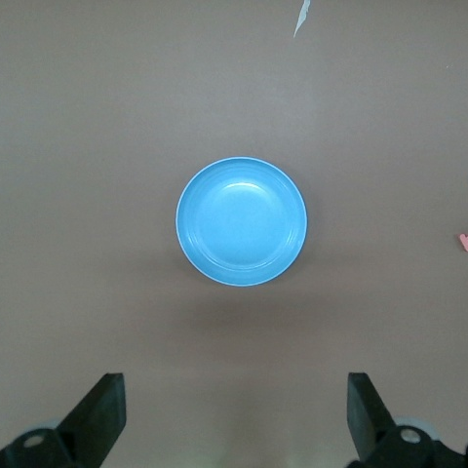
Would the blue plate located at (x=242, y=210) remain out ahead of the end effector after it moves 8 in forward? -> yes
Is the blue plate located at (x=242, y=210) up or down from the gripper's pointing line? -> up
